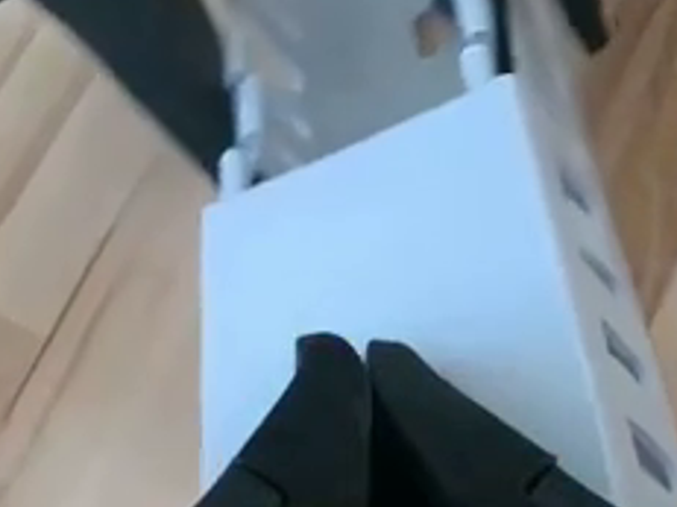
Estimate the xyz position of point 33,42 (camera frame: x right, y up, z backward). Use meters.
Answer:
(-0.080, 0.055, -0.241)

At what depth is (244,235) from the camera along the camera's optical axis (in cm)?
12.0

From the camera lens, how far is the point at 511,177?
0.358 ft

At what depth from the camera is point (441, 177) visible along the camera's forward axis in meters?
0.11

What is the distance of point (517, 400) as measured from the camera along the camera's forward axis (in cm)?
10.0

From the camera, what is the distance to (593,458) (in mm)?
95

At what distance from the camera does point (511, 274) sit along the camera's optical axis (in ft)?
0.34

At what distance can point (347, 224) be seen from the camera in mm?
115

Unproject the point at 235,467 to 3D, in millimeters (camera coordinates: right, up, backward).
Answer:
(-8, -16, -73)

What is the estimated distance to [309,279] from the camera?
0.11 metres

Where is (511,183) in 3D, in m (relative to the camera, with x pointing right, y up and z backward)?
(0.019, 0.008, -0.109)

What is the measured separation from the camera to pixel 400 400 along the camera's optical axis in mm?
88
